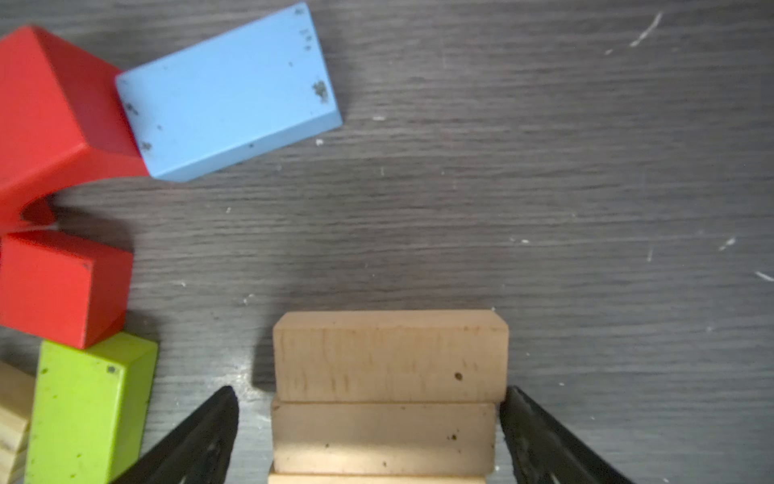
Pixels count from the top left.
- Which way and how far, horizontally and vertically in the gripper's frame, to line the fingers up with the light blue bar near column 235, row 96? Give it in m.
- 0.038 m left, 0.087 m up.
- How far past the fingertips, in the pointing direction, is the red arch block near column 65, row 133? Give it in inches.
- ~0.5 in.
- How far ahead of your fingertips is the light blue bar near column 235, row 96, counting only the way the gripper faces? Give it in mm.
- ~25 mm.
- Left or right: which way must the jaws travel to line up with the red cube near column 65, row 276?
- Left.
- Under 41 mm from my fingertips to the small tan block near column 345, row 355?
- Yes.
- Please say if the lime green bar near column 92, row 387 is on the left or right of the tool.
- Left.
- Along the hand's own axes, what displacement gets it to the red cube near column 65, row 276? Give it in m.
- 0.099 m left, 0.039 m up, 0.014 m forward.
